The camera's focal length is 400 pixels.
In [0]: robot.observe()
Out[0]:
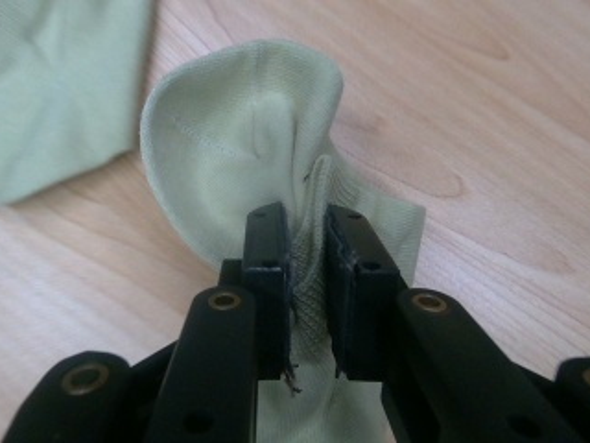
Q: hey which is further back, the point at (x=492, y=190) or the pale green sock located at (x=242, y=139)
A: The point at (x=492, y=190)
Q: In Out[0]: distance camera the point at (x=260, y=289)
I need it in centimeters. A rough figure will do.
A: 8 centimeters
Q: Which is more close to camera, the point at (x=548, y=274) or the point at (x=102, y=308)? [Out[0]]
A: The point at (x=102, y=308)
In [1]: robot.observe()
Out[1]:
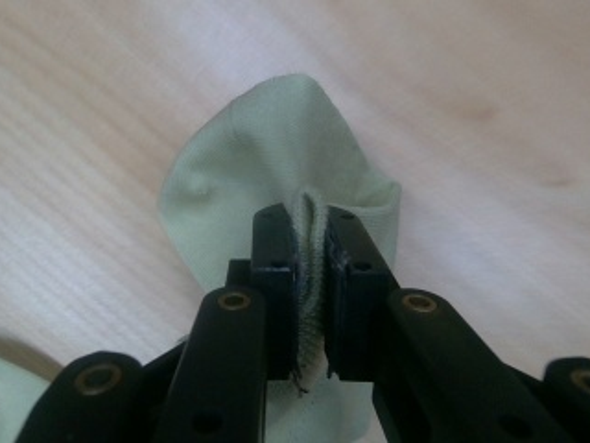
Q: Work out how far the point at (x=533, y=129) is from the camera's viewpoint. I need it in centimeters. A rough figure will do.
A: 19 centimeters
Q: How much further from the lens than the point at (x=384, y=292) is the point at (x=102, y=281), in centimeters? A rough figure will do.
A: 8 centimeters
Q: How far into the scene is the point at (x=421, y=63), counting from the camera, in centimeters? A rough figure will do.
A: 18 centimeters
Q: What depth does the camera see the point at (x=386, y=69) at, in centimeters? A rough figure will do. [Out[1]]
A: 18 centimeters
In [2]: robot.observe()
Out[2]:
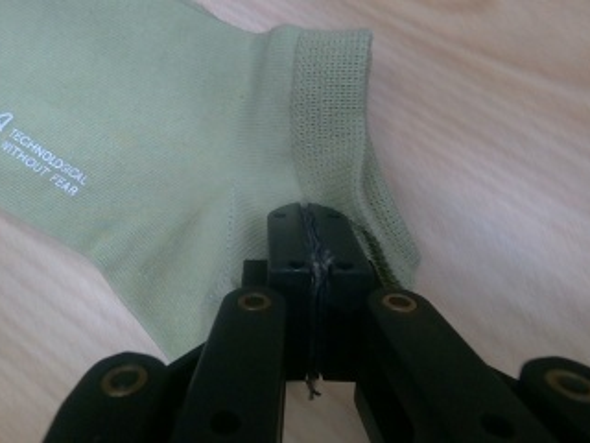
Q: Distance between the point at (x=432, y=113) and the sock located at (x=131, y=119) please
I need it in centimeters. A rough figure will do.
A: 9 centimeters
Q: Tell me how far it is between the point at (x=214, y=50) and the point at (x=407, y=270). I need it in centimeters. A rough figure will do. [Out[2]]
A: 8 centimeters
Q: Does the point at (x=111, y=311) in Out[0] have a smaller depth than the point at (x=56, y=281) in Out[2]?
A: No
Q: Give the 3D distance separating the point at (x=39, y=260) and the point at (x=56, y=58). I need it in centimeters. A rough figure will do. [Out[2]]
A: 6 centimeters
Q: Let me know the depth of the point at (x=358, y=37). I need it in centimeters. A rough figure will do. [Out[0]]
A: 17 centimeters
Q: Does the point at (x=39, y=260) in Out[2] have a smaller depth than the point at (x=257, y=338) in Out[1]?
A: No
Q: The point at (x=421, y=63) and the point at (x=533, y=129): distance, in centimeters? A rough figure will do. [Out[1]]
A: 6 centimeters
